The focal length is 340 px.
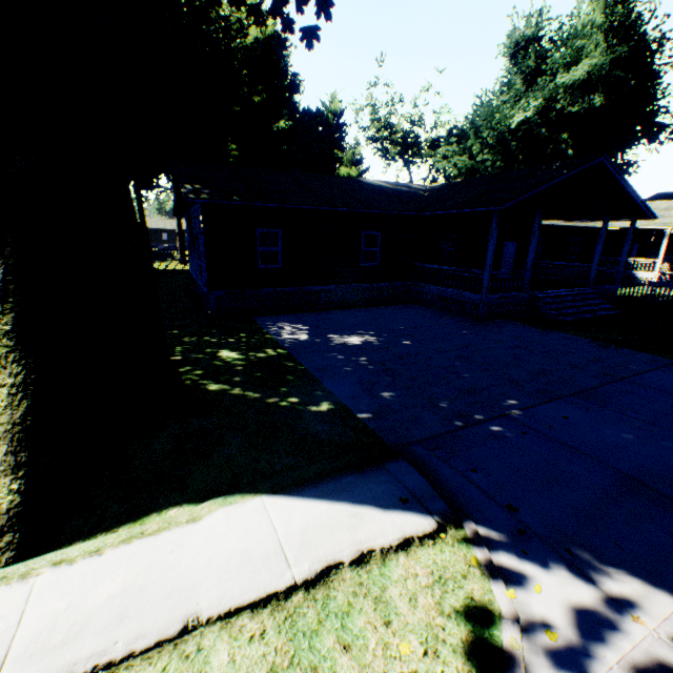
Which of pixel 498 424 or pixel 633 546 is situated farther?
pixel 498 424

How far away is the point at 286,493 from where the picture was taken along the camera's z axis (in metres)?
4.30

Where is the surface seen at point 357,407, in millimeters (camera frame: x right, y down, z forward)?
(410, 1421, 6734)

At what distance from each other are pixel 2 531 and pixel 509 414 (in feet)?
24.6

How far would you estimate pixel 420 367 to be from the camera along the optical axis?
889cm

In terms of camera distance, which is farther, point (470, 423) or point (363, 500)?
point (470, 423)

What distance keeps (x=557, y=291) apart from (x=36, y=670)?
18579 mm

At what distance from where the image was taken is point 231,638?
8.99 ft

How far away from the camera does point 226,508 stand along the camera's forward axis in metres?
4.05

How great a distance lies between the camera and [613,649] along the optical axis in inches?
110

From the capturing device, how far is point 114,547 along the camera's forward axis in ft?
11.6

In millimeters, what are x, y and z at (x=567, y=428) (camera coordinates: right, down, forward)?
(4150, 1655, 6051)

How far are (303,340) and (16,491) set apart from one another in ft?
26.1

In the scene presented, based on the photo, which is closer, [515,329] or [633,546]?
[633,546]

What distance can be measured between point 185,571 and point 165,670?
0.81 m

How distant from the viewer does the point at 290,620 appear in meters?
2.88

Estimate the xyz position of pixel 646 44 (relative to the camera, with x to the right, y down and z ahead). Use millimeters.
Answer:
(33074, -31165, 35938)

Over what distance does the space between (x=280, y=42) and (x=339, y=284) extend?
10.4 metres

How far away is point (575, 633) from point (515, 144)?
145 feet

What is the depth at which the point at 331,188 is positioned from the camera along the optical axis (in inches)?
651

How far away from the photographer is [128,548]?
3.52m

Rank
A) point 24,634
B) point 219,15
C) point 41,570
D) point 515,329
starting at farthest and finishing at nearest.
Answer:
1. point 219,15
2. point 515,329
3. point 41,570
4. point 24,634

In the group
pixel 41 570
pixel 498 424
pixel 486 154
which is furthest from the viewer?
pixel 486 154
